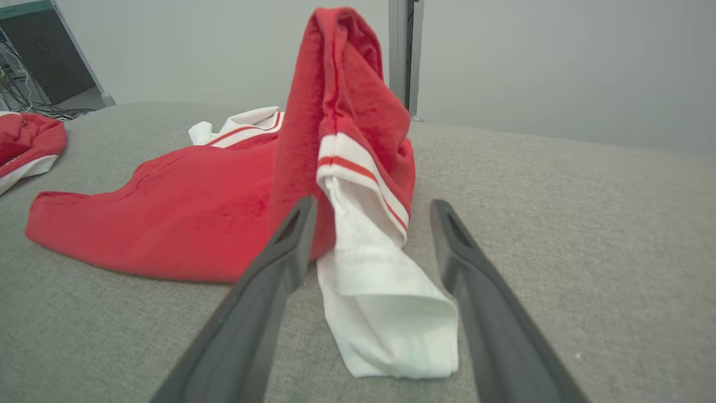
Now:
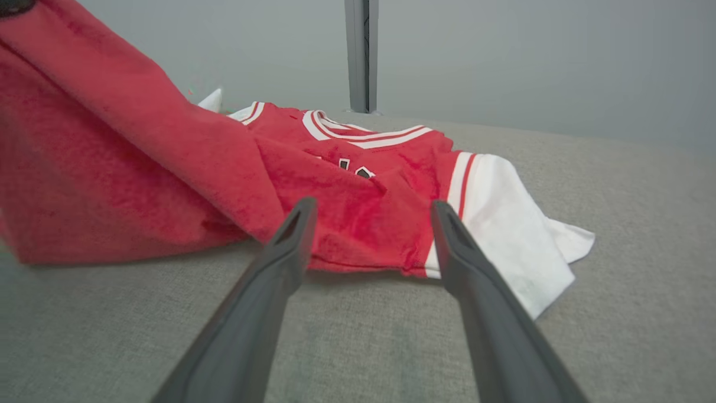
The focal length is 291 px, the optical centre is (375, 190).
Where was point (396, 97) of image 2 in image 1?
[438, 102]
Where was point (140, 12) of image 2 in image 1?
[188, 20]
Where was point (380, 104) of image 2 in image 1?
[421, 110]
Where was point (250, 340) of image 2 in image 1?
on the gripper
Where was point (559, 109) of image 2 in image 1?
[618, 117]
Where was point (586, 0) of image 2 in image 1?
[653, 0]
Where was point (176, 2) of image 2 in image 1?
[222, 9]
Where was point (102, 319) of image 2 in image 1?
[156, 343]
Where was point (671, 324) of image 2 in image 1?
out of view
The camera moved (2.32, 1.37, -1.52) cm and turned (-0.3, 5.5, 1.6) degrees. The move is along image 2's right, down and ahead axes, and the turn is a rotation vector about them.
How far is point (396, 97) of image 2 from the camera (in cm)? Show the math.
Same point in image 1: (438, 102)
Lens distortion: small
Without the rotation = (438, 102) rotated by (0.3, -5.5, -1.6) degrees = (407, 100)
Parallax in x = 407 - 396 = 11 px
Pixels from centre = 407 - 375 = 32 px
Depth = (focal length * move right - pixels from centre * move ahead) / parallax = (291 * 2.32 - 32 * (-1.52)) / 11 = (675.12 - (-48.64)) / 11 = 723.76 / 11 = 65.8 cm
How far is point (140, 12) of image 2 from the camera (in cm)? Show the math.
Same point in image 1: (188, 20)
Lens distortion: too large to triangulate
Estimated depth ~ 64.8 cm
